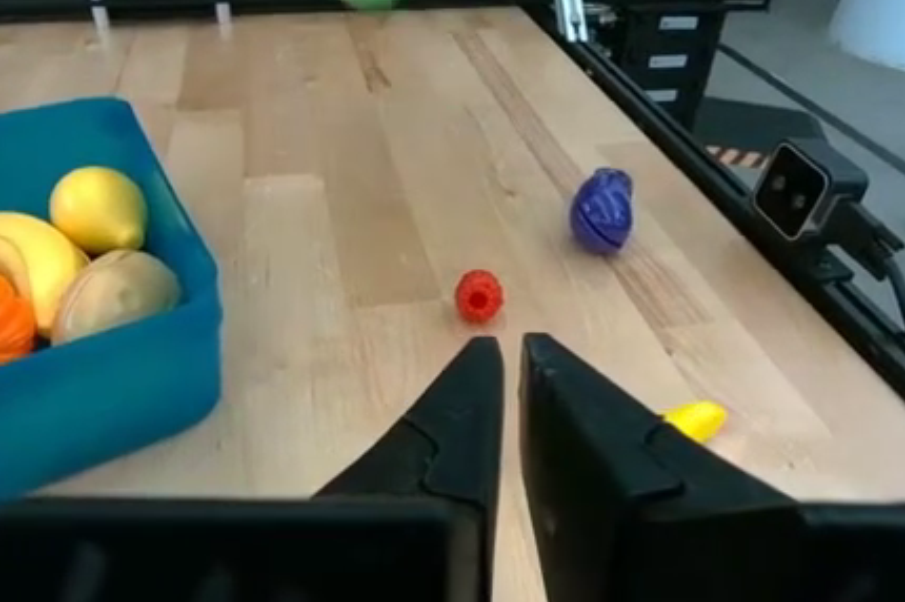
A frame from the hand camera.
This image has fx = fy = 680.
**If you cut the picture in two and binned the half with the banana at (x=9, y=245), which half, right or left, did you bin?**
left

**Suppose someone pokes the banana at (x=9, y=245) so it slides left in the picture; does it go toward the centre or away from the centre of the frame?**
away from the centre

